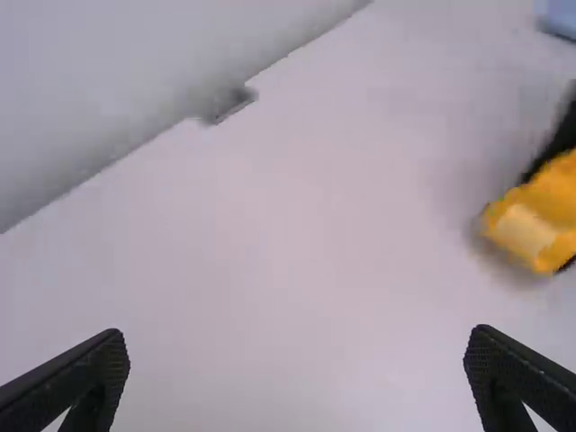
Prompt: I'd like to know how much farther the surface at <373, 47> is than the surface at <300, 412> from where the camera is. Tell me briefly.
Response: by 211 millimetres

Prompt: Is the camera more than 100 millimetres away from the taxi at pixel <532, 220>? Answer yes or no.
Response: yes

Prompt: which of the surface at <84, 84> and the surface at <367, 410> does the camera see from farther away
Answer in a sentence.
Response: The surface at <84, 84> is the more distant one.

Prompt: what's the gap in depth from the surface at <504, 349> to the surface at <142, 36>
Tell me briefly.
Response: Roughly 224 millimetres.

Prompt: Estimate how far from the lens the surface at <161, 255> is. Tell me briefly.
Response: About 273 millimetres.

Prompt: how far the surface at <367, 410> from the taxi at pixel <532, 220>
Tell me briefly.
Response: About 158 millimetres.

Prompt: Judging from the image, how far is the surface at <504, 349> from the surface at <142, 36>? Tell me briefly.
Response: Looks like 344 millimetres.

